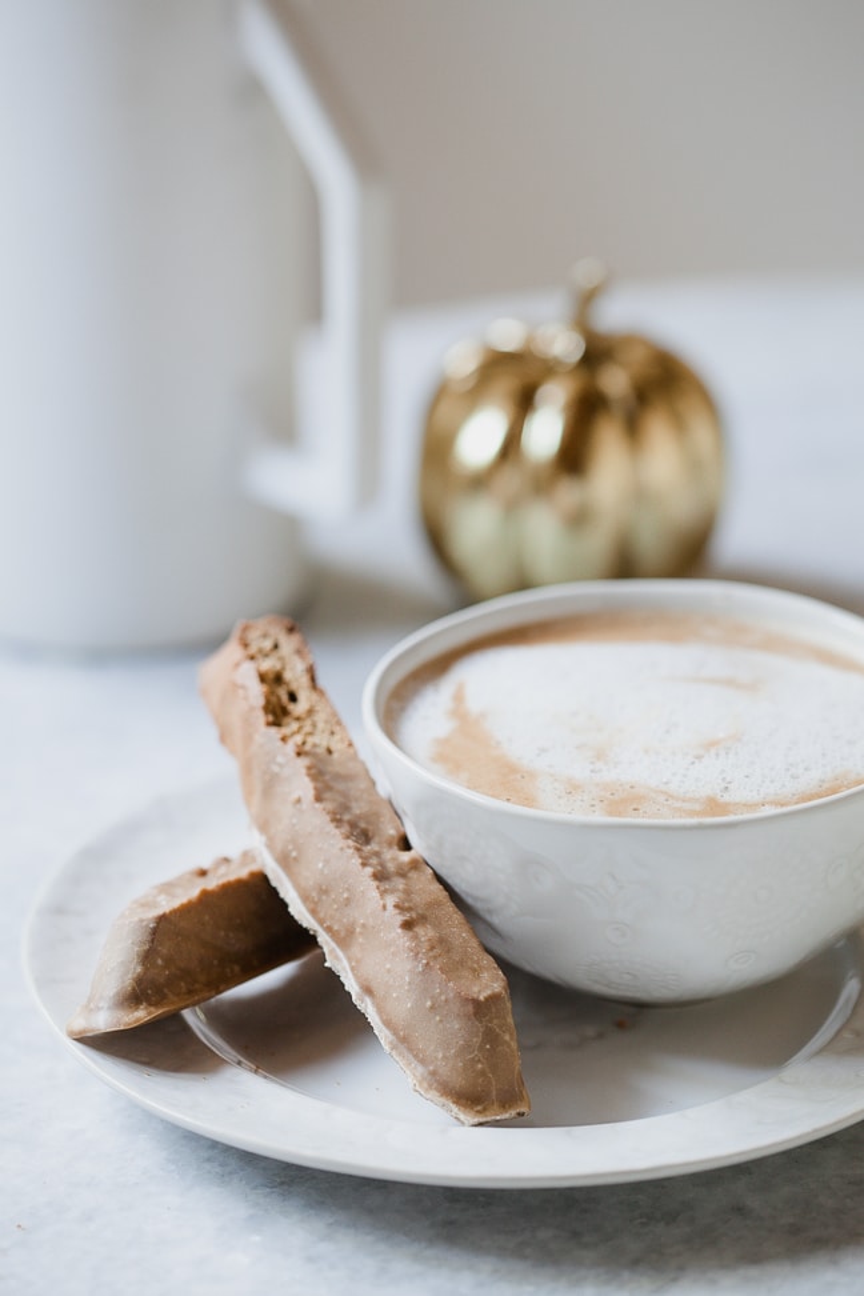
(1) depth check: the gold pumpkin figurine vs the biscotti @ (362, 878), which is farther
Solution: the gold pumpkin figurine
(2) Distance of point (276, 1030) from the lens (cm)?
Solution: 44.6 cm
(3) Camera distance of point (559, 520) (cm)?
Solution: 63.5 cm
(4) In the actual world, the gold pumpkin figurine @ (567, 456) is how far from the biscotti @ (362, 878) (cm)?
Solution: 22.9 cm
